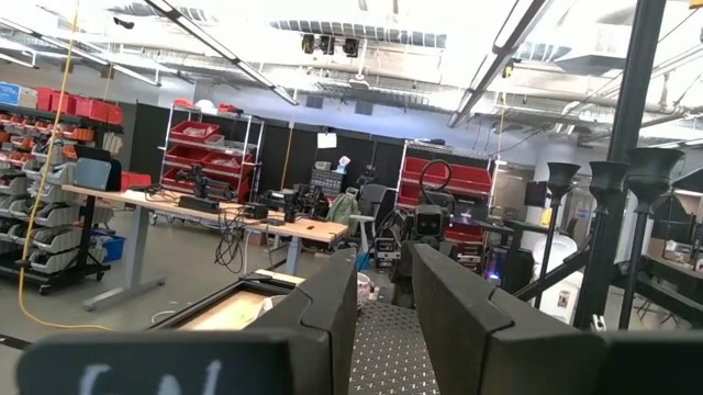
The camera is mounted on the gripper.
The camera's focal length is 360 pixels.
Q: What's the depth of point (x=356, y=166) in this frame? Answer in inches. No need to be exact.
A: It's 200 in away.
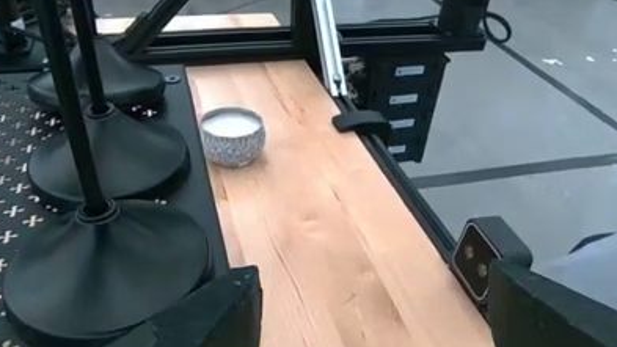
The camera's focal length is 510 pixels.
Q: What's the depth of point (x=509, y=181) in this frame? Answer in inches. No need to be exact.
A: It's 81 in away.
